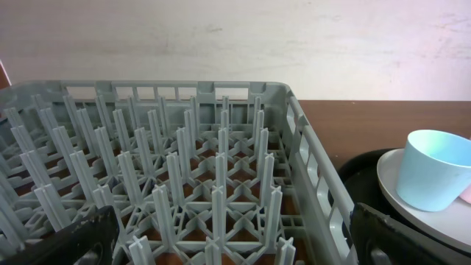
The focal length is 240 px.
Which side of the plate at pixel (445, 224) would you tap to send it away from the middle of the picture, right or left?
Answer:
left
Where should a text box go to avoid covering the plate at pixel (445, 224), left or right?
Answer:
left
